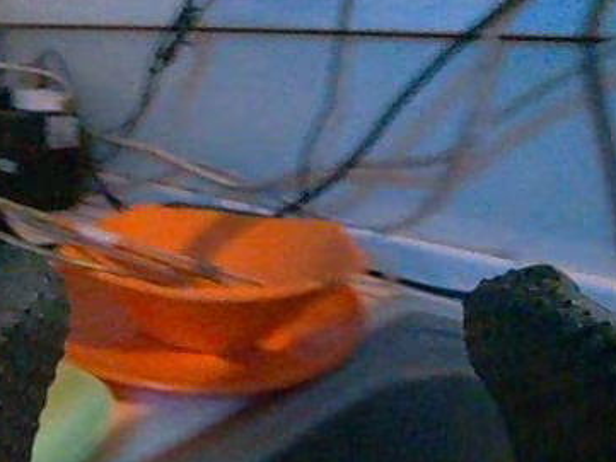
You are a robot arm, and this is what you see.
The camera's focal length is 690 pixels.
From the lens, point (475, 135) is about 51 cm away.
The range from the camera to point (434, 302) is 52 cm.
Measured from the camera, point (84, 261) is 37 cm away.
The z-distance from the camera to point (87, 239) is 42 cm.
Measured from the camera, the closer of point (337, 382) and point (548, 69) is point (337, 382).
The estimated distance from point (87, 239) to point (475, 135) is 28 cm.
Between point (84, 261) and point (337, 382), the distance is 16 cm.
